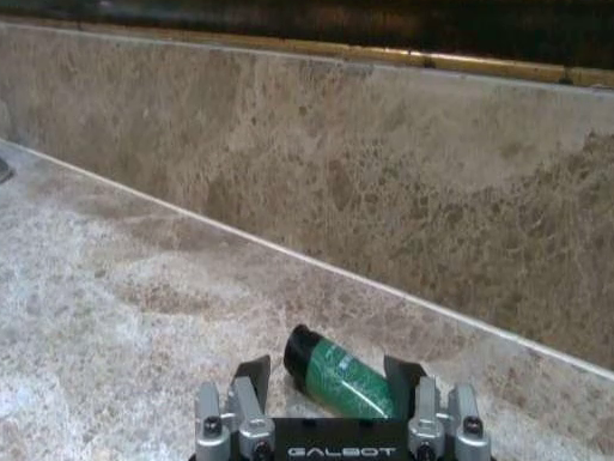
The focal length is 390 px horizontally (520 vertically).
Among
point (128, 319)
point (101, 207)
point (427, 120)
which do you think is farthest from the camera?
point (101, 207)

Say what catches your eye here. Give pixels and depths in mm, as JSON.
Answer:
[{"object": "trash", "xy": [336, 377], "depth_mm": 209}]

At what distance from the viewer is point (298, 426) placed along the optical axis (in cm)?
13.8

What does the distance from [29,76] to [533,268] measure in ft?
1.725

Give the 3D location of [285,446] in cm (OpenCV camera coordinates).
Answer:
(-0.7, 5.5, 13.0)

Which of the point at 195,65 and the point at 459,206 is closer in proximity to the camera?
the point at 459,206

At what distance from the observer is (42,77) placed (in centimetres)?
43.6

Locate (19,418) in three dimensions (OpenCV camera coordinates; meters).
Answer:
(-0.170, 0.084, 0.227)

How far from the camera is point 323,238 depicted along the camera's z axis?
0.295 m

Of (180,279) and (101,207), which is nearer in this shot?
(180,279)

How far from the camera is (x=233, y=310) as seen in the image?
282 mm

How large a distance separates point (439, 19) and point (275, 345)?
17.3 cm

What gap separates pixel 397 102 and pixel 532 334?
0.133 metres

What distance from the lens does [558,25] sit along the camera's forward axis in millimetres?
179

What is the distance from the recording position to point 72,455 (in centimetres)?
20.8

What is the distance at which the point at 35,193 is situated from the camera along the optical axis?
43.2cm

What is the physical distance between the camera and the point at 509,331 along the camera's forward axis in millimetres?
240

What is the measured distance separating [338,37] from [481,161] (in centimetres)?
10.2
